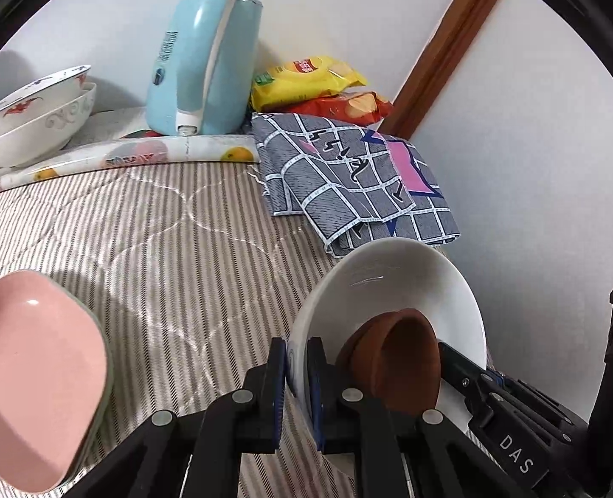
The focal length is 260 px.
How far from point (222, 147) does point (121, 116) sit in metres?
0.222

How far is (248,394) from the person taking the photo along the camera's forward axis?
0.071 m

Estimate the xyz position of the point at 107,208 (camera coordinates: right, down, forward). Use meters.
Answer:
(-0.198, -0.047, 0.204)

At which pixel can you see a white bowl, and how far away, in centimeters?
(406,281), 14.7 centimeters

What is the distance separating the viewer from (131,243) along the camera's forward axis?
19.5 centimetres

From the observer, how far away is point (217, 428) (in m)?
0.055

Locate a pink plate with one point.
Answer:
(28, 374)

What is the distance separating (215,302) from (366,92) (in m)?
0.349

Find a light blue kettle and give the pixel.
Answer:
[202,60]

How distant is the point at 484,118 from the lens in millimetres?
367

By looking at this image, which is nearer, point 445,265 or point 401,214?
point 445,265

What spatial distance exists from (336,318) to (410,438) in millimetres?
77

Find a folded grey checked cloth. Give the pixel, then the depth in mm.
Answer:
(355, 179), 303 mm

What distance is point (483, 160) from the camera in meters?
0.391

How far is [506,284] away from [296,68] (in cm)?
50.4

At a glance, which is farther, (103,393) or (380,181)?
(380,181)

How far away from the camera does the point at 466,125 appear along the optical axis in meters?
0.408

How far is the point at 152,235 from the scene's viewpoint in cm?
20.7

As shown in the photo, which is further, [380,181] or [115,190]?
[380,181]

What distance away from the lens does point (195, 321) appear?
0.586 ft

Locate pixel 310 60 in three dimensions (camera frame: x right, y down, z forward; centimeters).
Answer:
(1.0, -31.7, 35.2)
